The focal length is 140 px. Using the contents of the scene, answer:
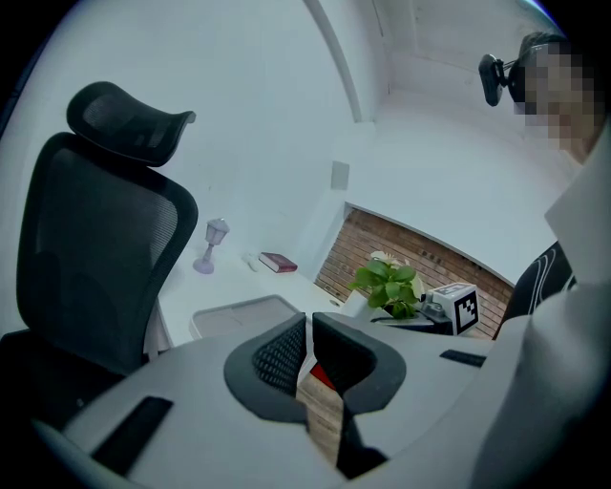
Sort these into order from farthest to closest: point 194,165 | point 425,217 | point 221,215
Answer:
point 425,217 → point 221,215 → point 194,165

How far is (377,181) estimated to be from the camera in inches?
41.66

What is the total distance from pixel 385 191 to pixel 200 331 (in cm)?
129.3

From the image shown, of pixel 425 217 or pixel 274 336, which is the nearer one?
pixel 274 336

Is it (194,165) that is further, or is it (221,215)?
(221,215)

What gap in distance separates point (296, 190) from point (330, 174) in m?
0.401

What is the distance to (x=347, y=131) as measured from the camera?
98.4 centimetres

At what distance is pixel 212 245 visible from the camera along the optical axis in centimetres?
42.6

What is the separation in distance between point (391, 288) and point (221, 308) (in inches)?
13.40

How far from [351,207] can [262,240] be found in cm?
85.5

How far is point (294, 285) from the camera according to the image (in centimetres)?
73.9

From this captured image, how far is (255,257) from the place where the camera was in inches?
31.49

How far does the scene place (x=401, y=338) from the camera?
2.21 inches

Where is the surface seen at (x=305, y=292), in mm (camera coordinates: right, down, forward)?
(-4, 251, 712)

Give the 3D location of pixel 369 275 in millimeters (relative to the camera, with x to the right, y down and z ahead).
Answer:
(86, 44, 184)

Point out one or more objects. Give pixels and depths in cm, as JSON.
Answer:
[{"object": "flower", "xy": [390, 286], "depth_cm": 16.1}, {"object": "tray", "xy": [240, 314], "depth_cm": 31.2}]

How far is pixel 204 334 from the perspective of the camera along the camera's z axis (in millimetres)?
204

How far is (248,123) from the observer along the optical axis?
45.3 centimetres
